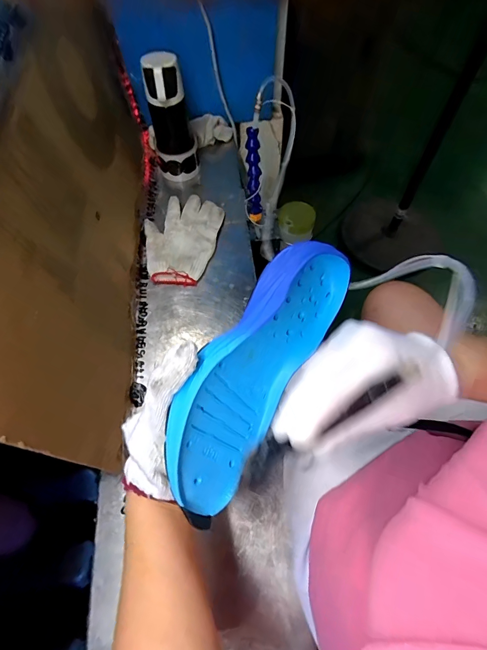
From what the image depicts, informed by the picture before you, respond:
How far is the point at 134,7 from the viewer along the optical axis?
0.614 metres

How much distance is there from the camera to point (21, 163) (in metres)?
0.315

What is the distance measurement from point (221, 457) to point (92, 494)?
28.2 centimetres

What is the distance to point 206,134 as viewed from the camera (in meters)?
0.743

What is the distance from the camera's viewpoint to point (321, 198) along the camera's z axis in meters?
1.549

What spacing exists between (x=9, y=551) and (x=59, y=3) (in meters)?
0.669

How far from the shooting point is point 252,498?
1.393 feet

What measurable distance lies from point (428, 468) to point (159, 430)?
210 mm

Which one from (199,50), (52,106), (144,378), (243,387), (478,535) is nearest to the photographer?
(478,535)

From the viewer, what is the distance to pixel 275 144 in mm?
836

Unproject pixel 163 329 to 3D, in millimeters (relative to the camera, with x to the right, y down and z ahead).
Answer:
(-125, 7, 541)

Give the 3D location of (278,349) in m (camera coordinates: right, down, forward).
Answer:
(0.031, 0.022, 0.310)

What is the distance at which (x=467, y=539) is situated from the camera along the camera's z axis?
0.198 metres

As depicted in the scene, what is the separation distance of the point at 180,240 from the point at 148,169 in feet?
0.698

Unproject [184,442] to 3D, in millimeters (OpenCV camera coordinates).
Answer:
(-44, 87, 257)

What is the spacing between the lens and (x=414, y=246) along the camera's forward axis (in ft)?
5.489

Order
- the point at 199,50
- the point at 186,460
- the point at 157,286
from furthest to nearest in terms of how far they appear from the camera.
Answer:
1. the point at 199,50
2. the point at 157,286
3. the point at 186,460

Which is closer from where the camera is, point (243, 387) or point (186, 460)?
point (186, 460)

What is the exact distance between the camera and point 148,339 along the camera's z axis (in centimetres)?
53.2

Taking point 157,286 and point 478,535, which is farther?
point 157,286

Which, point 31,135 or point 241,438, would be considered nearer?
point 241,438

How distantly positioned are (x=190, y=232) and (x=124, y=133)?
0.216m

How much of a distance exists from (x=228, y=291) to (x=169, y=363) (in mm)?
335
